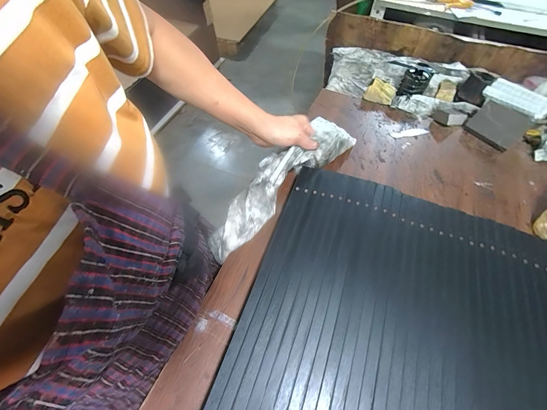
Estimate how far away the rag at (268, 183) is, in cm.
49.1
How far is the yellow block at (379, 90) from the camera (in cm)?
66.8
